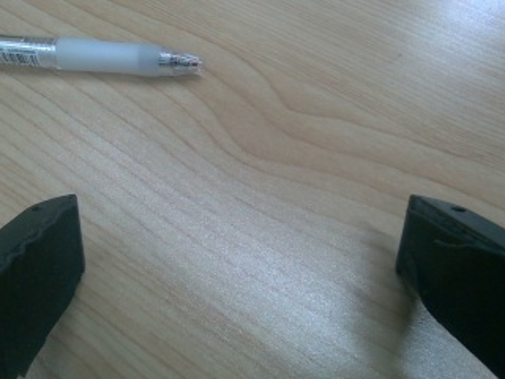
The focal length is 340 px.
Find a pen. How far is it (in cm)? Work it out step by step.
Position in the image: (63, 52)
Edge pixels: (36, 66), (39, 37)
Size in the image = sqrt((39 - 36)**2 + (66 - 37)**2) = 29 px
Actual size ~ 1.1 cm
Distance = focal length * actual size / size in the image = 340 * 1.1 / 29 = 12.9 cm
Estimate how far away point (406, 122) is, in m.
0.121
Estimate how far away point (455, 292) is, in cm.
7.0
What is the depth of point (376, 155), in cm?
11.5
